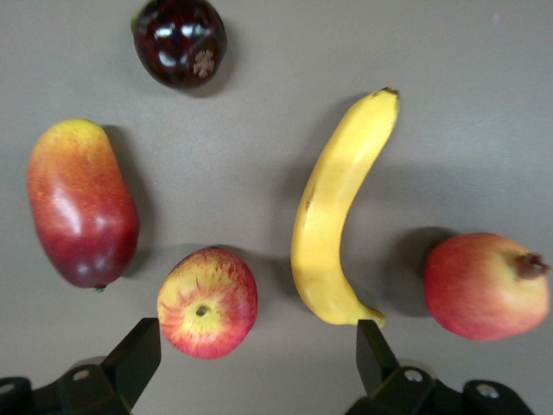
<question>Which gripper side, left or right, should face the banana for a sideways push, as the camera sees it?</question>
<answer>right</answer>
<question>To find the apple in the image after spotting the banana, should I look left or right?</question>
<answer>left</answer>
